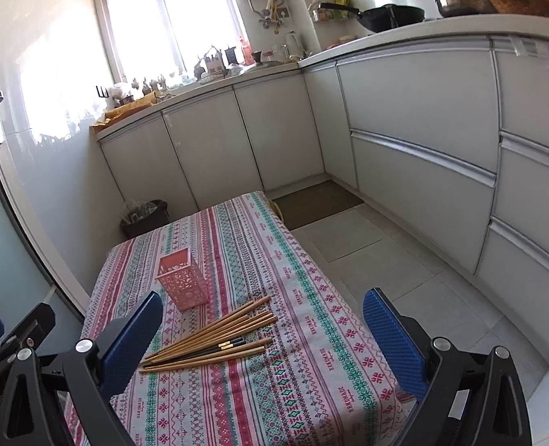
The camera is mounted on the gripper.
Out of point (288, 415) and point (83, 92), which one is the farther away? -> Point (83, 92)
How far off is point (212, 63) from whoever took this picture? No need to be exact. -> 1.5 m
Distance of point (119, 201) from the lens? No need to be exact. -> 1.2 m
Depth check: which is nearer the camera, point (129, 185) or point (184, 45)? -> Point (129, 185)
Can you measure point (83, 92) to point (129, 185)? No need to be exact. -> 0.7 m
